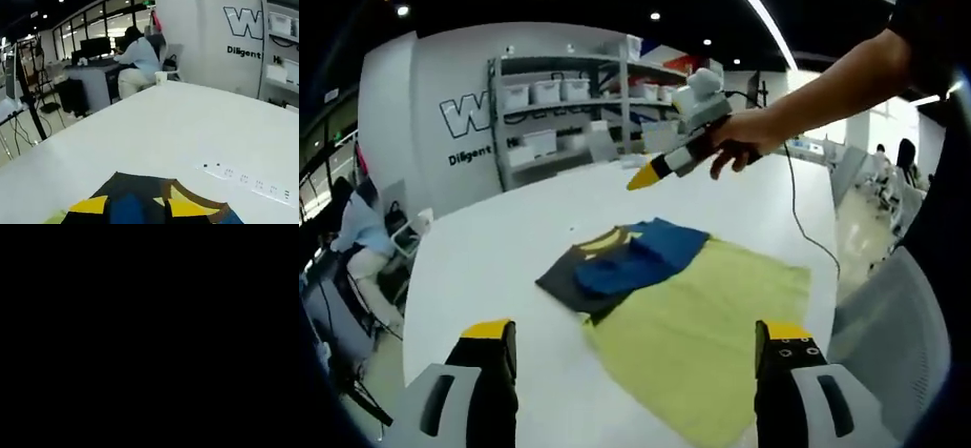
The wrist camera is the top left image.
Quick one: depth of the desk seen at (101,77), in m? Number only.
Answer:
2.024
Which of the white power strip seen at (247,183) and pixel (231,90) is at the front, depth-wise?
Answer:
white power strip seen at (247,183)
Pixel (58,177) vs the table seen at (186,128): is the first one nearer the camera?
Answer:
yes
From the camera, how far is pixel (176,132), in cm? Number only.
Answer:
48.0
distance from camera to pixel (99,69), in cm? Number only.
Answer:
198.0
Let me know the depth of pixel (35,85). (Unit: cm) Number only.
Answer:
371.6
